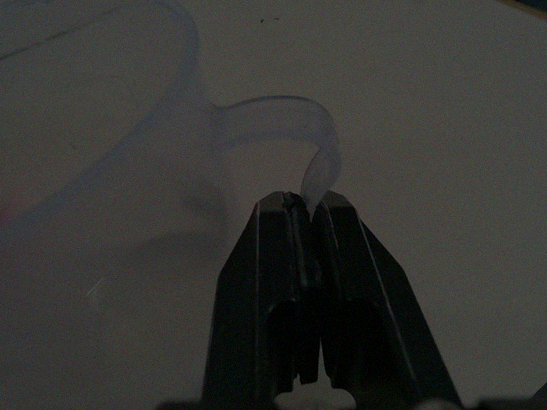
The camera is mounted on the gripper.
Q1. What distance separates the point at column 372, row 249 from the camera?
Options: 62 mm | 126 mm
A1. 62 mm

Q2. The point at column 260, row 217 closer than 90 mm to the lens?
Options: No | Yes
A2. Yes

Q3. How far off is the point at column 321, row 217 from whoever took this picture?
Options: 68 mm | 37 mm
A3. 68 mm

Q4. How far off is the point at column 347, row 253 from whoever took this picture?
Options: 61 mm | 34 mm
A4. 61 mm

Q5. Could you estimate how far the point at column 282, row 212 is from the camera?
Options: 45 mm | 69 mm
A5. 69 mm

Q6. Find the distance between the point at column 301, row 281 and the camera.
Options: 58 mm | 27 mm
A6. 58 mm

